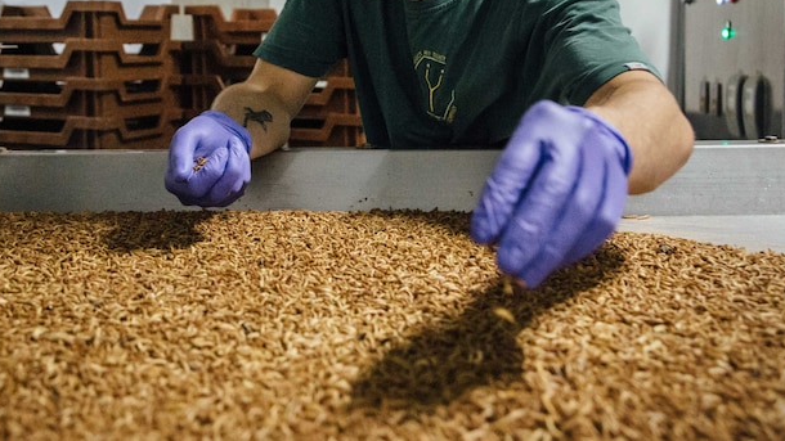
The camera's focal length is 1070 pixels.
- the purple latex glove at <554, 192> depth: 0.9m
